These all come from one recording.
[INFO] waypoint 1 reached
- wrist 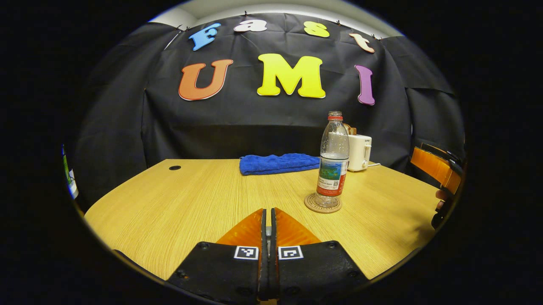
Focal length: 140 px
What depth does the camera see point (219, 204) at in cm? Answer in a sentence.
I'd say 27.3 centimeters.
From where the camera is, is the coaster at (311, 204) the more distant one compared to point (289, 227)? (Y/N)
Y.
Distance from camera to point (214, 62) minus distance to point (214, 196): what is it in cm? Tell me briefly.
Roughly 23.3 centimeters farther from the camera.
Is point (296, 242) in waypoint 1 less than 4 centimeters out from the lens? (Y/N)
N.
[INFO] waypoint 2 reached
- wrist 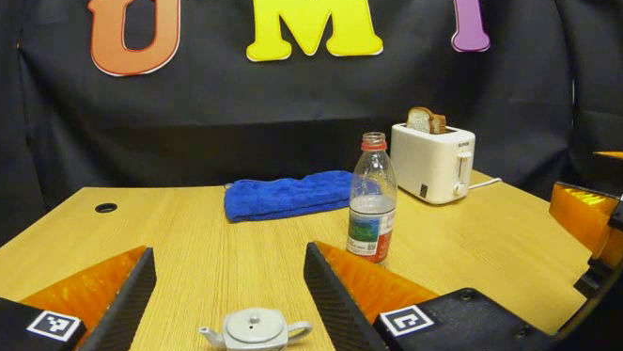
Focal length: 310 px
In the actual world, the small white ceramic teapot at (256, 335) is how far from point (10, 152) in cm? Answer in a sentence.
It's about 86.4 centimeters.
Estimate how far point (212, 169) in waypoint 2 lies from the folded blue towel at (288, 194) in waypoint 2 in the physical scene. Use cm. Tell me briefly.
Close to 22.7 centimeters.
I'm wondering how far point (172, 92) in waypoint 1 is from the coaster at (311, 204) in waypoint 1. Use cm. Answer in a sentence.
They're about 85.7 centimeters apart.
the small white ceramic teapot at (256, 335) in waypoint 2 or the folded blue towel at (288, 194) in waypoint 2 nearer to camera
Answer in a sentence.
I'd say the small white ceramic teapot.
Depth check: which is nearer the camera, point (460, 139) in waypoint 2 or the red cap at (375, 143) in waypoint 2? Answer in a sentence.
It's the red cap at (375, 143) in waypoint 2.
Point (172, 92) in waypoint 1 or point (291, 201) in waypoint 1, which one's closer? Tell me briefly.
Point (291, 201) in waypoint 1, it seems.
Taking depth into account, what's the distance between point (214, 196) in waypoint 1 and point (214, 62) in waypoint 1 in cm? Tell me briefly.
Around 76.9 centimeters.
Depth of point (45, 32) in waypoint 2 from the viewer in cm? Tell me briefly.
Roughly 50.6 centimeters from the viewpoint.
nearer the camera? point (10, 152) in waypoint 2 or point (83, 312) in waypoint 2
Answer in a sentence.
Point (83, 312) in waypoint 2 is in front.
